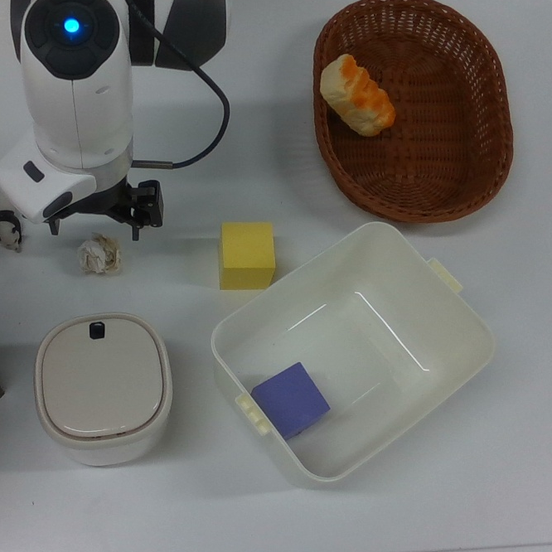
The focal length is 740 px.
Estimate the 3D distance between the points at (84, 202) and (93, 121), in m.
0.15
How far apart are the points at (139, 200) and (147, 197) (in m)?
0.02
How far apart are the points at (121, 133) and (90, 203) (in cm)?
10.8
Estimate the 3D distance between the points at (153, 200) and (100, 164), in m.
0.13
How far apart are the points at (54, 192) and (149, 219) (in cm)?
17.1
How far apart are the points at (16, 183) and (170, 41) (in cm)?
18.2
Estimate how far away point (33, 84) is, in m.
0.55
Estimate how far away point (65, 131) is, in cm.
58.8
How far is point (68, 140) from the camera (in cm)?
59.9
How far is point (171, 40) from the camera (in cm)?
61.6
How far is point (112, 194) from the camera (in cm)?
71.9
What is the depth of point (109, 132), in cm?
60.4
